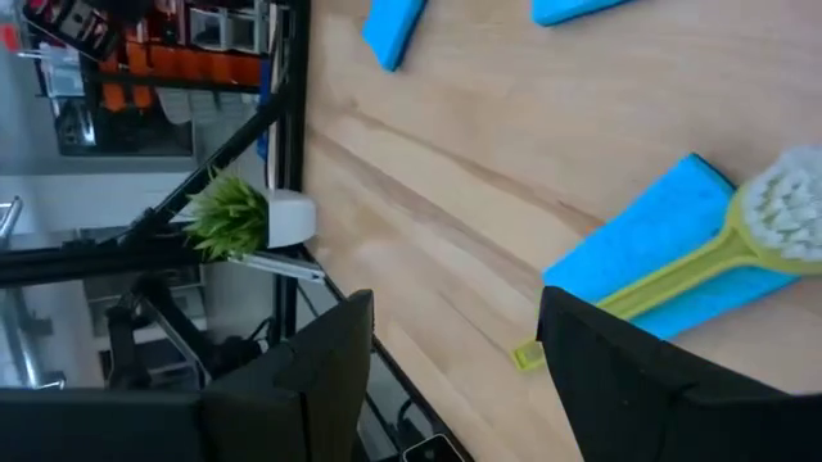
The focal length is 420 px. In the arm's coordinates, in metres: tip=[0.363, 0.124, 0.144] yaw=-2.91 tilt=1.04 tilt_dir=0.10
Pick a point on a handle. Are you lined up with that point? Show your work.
Handle: at (726, 254)
Spot straight below the gripper: (700, 241)
Gap right in the image ≈ 0.013 m
Gap up in the image ≈ -0.001 m
Image right, in the arm's axes = (cos(yaw), sin(yaw)) = (cos(-2.91), sin(-2.91)) = (-0.973, -0.230)
Image up, in the arm's axes = (-sin(yaw), cos(yaw)) = (0.230, -0.973)
Move = gap right · image right + gap up · image up = 0.013 · (-0.973, -0.230) + (-0.001) · (0.230, -0.973) = (-0.013, -0.002) m
New position = tip + move = (0.363, 0.124) + (-0.013, -0.002) = (0.350, 0.122) m
Distance to move = √((-0.013)² + (-0.002)²) = 0.013 m
Lined up (within 0.02 m)? 0.013 < 0.02, so yes
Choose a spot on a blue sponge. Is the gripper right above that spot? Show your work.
Blue sponge: at (672, 220)
Spot straight below the gripper: (700, 241)
Gap right in the image ≈ -0.013 m
Gap up in the image ≈ 0.007 m
Image right, in the arm's axes = (cos(yaw), sin(yaw)) = (cos(-2.91), sin(-2.91)) = (-0.973, -0.230)
Image up, in the arm's axes = (-sin(yaw), cos(yaw)) = (0.230, -0.973)
Move = gap right · image right + gap up · image up = -0.013 · (-0.973, -0.230) + 0.007 · (0.230, -0.973) = (0.014, -0.004) m
New position = tip + move = (0.363, 0.124) + (0.014, -0.004) = (0.377, 0.120) m
Distance to move = √(0.014² + (-0.004)²) = 0.015 m
Lined up (within 0.02 m)? 0.015 < 0.02, so yes
